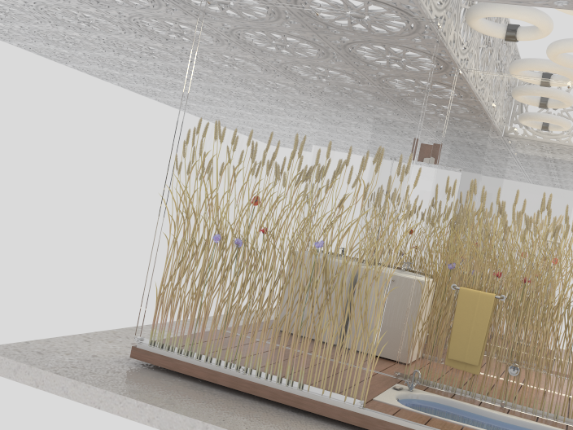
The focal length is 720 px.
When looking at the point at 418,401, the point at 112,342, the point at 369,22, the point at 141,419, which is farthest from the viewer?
the point at 112,342

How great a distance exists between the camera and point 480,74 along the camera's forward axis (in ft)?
19.0

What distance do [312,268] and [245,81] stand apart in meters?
1.43

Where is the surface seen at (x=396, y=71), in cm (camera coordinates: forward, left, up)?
(477, -73, 95)

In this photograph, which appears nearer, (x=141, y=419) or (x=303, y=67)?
(x=141, y=419)

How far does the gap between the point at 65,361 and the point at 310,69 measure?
8.76ft

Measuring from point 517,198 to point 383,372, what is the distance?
183cm

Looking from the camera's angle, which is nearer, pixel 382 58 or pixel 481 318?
pixel 382 58

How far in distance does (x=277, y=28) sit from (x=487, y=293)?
257cm

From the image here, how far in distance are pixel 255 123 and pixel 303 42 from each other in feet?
2.13

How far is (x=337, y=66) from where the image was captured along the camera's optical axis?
4.94m

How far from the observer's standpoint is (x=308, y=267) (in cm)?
492

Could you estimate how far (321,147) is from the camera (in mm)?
4946

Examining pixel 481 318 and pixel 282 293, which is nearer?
pixel 282 293

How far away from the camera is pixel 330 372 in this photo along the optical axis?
15.8ft

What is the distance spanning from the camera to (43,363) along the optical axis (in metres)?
5.03

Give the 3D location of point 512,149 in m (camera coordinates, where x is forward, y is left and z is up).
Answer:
(5.66, -1.80, 0.52)

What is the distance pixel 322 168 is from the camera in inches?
194

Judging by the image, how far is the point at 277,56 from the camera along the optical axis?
5.12 metres

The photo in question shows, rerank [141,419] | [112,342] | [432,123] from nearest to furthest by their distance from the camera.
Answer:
[141,419], [112,342], [432,123]

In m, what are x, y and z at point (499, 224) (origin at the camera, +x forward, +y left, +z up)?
(5.65, -1.69, -0.07)

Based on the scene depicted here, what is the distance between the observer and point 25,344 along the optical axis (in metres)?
5.46

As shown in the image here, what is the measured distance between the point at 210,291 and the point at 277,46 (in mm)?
1800
